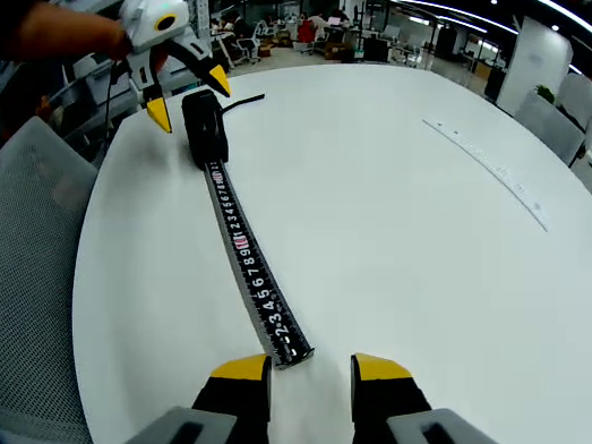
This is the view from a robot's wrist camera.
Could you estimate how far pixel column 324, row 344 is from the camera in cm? 14.4
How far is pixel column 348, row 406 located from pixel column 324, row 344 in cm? 4.6
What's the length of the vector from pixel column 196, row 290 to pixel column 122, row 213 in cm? 16.1
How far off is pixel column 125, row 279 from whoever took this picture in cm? 17.8
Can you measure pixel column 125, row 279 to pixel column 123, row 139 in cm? 36.4
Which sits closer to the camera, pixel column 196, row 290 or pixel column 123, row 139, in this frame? pixel column 196, row 290
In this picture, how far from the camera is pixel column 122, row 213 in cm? 23.5
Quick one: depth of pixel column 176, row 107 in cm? 45.6
